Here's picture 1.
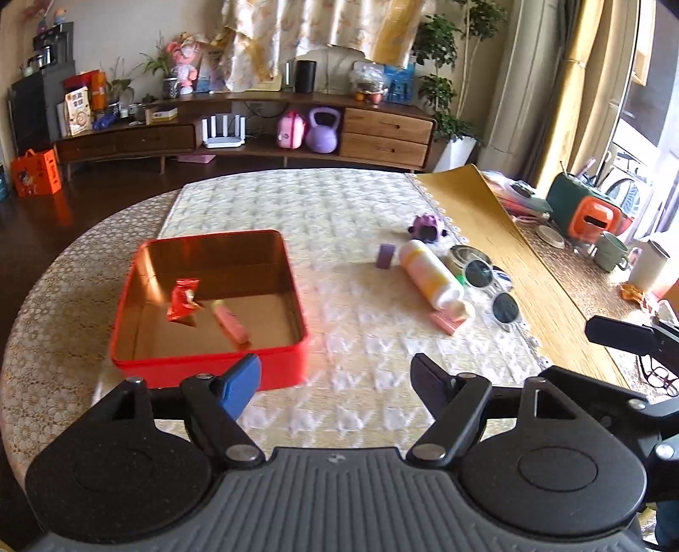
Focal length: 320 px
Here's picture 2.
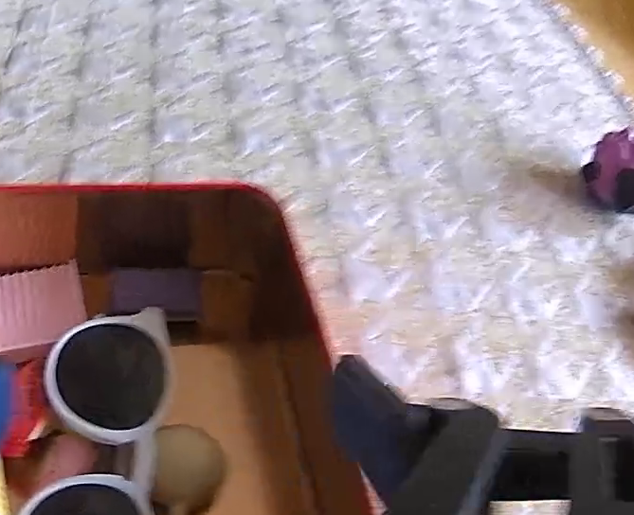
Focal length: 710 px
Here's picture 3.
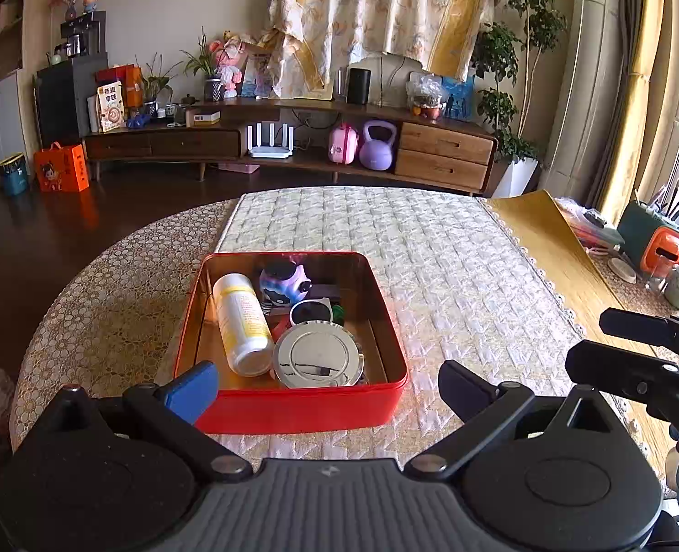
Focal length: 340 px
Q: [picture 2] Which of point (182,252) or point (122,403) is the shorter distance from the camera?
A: point (122,403)
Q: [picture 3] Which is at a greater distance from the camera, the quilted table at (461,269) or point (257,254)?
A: quilted table at (461,269)
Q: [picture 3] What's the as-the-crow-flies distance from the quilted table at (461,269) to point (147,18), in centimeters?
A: 240.5
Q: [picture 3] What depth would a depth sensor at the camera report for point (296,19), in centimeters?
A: 143.1
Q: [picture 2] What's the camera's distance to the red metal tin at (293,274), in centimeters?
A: 25.2
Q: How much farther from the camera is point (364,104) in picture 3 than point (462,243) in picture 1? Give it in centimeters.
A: 123.4
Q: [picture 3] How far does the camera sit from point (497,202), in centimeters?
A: 74.4
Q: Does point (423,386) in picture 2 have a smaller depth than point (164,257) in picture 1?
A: Yes.
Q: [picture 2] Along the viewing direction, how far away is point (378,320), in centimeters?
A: 32.2
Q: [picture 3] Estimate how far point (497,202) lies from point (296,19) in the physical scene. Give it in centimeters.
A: 149.4
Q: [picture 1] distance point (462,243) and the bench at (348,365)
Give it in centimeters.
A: 35.0
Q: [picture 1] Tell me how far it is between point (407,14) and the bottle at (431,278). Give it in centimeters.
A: 182.7
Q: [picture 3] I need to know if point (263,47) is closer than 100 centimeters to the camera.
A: No.
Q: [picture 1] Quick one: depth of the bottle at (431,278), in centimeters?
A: 39.2
